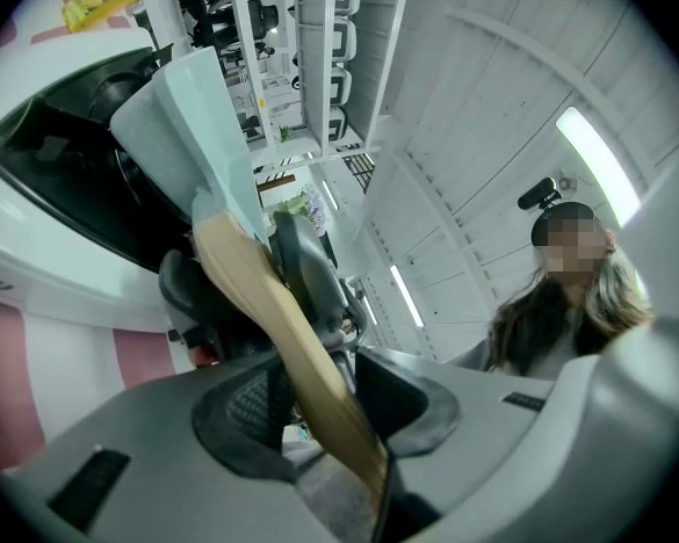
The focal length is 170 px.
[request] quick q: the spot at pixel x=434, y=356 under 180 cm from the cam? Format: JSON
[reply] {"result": false}
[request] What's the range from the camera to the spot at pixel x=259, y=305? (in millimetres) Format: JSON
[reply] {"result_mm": 87}
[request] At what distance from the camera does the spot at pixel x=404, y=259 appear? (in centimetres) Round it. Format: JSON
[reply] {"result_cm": 356}
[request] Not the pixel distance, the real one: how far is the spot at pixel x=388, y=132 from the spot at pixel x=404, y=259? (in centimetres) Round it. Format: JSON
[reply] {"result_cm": 239}
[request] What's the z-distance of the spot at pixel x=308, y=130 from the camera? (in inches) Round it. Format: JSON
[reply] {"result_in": 57}
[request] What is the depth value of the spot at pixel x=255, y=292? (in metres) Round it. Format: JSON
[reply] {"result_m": 0.09}
